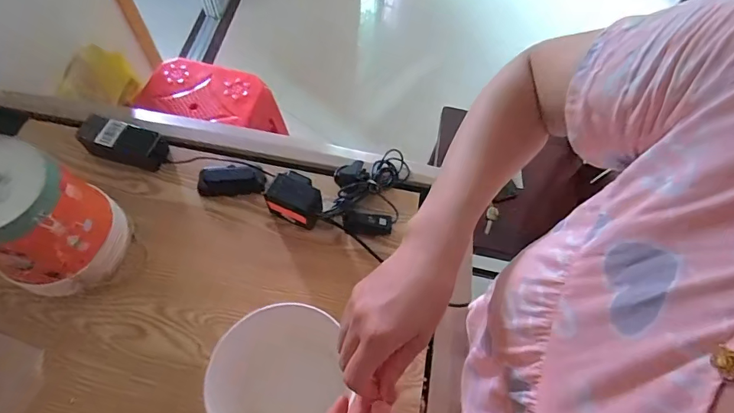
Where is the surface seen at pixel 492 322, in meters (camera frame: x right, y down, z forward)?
(0.100, 0.093, 0.333)

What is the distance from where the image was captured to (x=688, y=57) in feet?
0.76

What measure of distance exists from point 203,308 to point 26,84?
1173 mm

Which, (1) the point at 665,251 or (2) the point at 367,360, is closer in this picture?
(1) the point at 665,251

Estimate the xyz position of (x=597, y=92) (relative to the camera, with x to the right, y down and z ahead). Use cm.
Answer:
(15.8, -7.8, 28.6)

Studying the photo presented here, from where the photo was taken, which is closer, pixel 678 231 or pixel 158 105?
pixel 678 231

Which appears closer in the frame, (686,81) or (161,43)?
(686,81)

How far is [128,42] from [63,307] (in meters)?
1.00

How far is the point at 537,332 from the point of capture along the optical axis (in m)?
0.28

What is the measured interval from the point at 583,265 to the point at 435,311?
0.10 m

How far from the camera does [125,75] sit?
119.6 centimetres

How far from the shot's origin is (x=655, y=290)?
0.737 feet

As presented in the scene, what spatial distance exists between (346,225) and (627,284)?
464 mm

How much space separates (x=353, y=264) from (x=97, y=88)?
3.321 ft

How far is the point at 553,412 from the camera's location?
0.854 feet

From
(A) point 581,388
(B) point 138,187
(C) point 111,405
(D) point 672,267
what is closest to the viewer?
(D) point 672,267

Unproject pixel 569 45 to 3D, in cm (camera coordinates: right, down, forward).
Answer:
(17.1, -13.6, 35.2)

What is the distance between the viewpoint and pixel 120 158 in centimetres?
69.3

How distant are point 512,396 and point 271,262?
0.44m

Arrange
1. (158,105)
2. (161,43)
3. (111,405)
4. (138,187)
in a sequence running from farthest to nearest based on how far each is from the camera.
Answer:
(161,43) → (158,105) → (138,187) → (111,405)

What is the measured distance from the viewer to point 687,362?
20.4 centimetres

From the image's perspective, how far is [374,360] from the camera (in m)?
0.30

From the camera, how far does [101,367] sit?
561 mm
